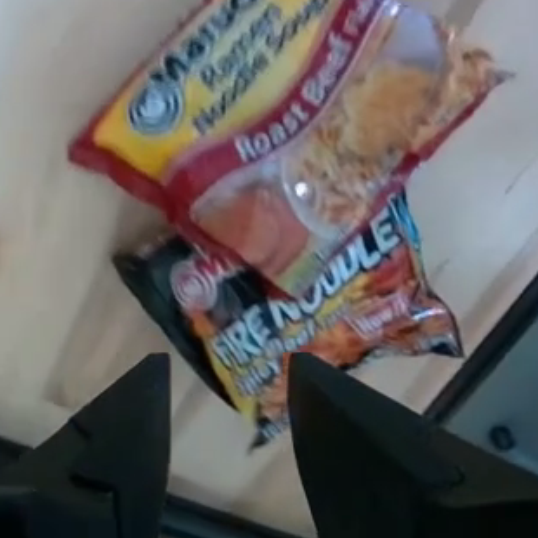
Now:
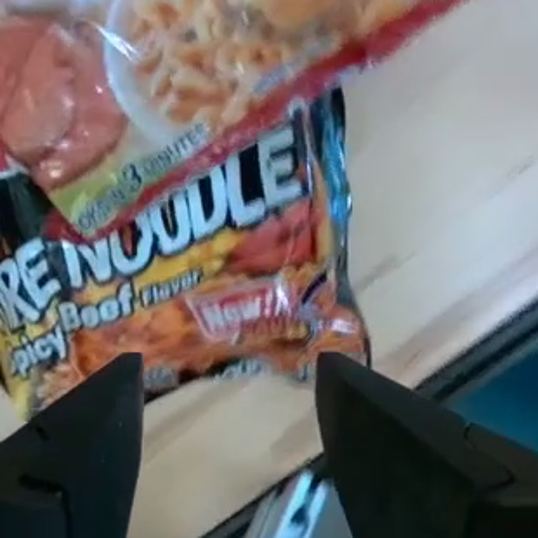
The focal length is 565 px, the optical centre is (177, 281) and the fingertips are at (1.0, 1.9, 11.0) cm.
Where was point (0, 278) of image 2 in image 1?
[233, 335]
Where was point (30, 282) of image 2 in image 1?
[254, 332]
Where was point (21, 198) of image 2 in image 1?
[243, 285]
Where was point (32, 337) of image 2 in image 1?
[257, 366]
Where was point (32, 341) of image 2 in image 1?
[257, 368]
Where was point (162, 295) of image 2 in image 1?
[332, 319]
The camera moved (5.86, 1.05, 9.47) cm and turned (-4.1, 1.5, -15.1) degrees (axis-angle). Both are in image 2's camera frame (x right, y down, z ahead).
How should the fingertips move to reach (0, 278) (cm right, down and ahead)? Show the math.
In image 1: (233, 335)
Lens distortion: small
With the camera's turn undone = (233, 335) rotated by (4.1, -1.5, 15.1) degrees = (207, 305)
Parallax in x = 207 - 0 = 207 px
Pixels from centre = 207 - 177 = 30 px
Depth = (focal length × move right - pixels from centre × move ahead) / parallax = (565 × 5.86 - 30 × 9.47) / 207 = (3310.9 - 284.1) / 207 = 3026.8 / 207 = 14.6 cm
Right of the camera = (x - centre x) × depth / focal length = (0 - 177) × 14.6 / 565 = -4.6 cm
Down from the camera = (y - centre y) × depth / focal length = (278 - 281) × 14.6 / 565 = -0.1 cm
Offset = (right, down, depth) - fingertips = (-4.6, -0.1, 14.6) - (1.0, 1.9, 11.0) = (-5.6, -2.0, 3.6) cm
Would closing now pinch that exact spot? no
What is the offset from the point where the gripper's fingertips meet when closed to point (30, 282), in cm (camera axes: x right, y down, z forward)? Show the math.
In image 1: (254, 332)
Lens distortion: small
With the camera's turn undone = (254, 332) rotated by (4.1, -1.5, 15.1) degrees = (228, 308)
Parallax in x = 228 - 30 = 198 px
Pixels from centre = 228 - 177 = 51 px
Depth = (focal length × move right - pixels from centre × move ahead) / parallax = (565 × 5.86 - 51 × 9.47) / 198 = (3310.9 - 482.97) / 198 = 2827.93 / 198 = 14.3 cm
Right of the camera = (x - centre x) × depth / focal length = (30 - 177) × 14.3 / 565 = -3.7 cm
Down from the camera = (y - centre y) × depth / focal length = (282 - 281) × 14.3 / 565 = 0.0 cm
Offset = (right, down, depth) - fingertips = (-3.7, 0.0, 14.3) - (1.0, 1.9, 11.0) = (-4.7, -1.9, 3.3) cm
Would closing now pinch that exact spot? no
